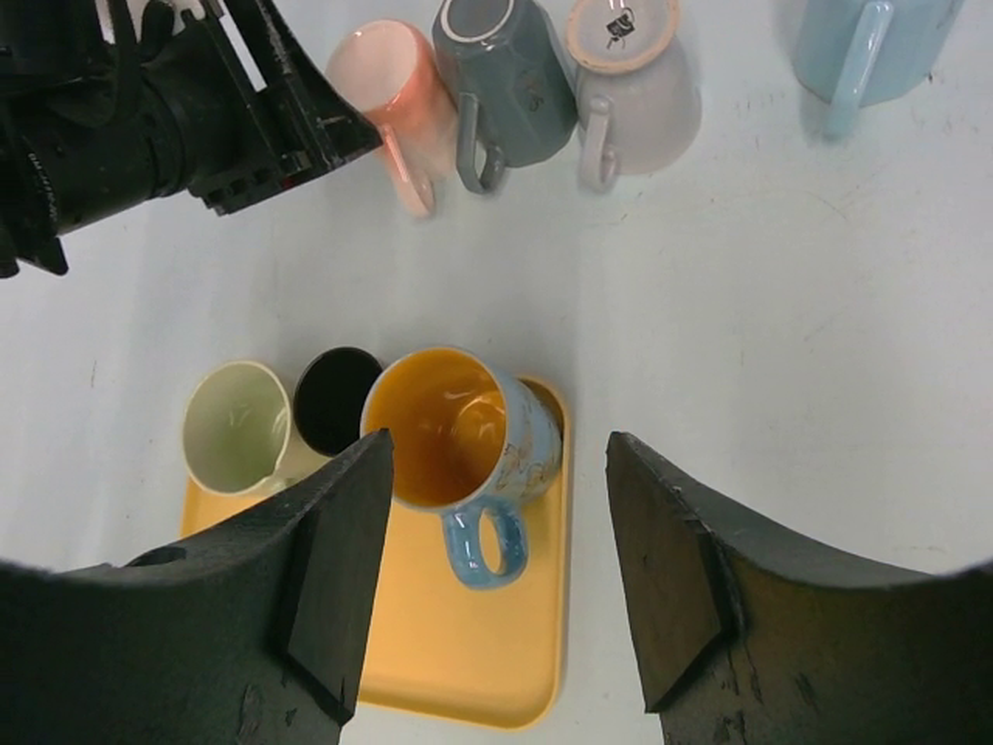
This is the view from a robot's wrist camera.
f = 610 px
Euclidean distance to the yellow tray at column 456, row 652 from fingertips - 29.8 cm
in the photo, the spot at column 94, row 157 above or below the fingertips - above
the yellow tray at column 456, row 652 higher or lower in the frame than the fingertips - lower
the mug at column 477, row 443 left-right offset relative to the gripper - 1.7 cm to the left
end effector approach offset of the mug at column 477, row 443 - 14.4 cm
